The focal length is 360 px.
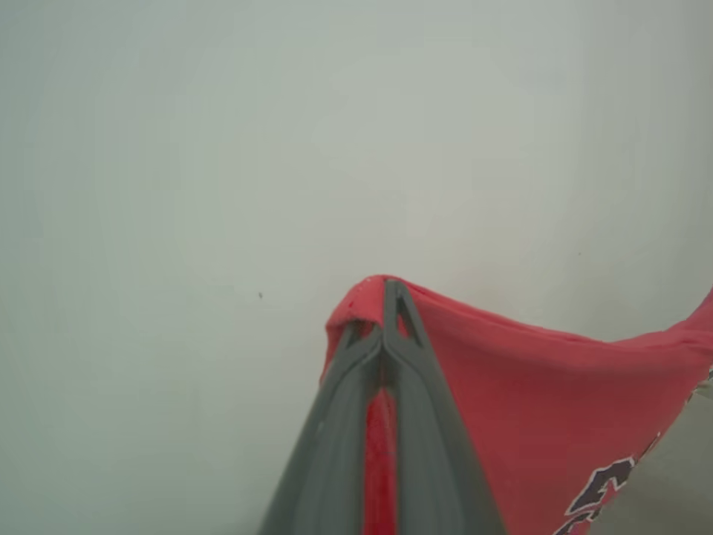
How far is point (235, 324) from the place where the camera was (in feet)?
1.373

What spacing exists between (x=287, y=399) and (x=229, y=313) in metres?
0.138

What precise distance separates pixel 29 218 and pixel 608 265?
90.5cm

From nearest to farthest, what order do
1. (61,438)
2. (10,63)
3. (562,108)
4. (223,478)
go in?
(10,63) → (61,438) → (223,478) → (562,108)

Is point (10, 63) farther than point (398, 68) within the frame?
No

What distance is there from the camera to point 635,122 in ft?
2.077

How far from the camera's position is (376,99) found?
42.8cm

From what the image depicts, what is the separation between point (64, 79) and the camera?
31.3cm

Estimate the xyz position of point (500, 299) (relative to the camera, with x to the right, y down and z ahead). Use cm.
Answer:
(24.5, 5.4, 58.8)

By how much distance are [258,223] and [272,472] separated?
0.328 meters

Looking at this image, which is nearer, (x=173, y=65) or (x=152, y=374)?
(x=173, y=65)

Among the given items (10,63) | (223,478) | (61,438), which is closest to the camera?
(10,63)

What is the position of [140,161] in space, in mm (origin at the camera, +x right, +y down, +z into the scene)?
(-203, -100, 351)

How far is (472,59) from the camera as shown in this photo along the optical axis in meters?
0.462

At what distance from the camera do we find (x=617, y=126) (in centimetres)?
60.6

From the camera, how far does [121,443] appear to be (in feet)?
1.271

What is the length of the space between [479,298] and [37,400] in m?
0.563

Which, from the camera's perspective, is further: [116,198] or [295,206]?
[295,206]

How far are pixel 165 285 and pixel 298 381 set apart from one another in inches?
7.69

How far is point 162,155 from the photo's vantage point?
358 mm

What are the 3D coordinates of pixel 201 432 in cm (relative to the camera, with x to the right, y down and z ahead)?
(-18.1, 19.4, 42.1)

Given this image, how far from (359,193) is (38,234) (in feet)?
1.054

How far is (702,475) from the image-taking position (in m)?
0.432
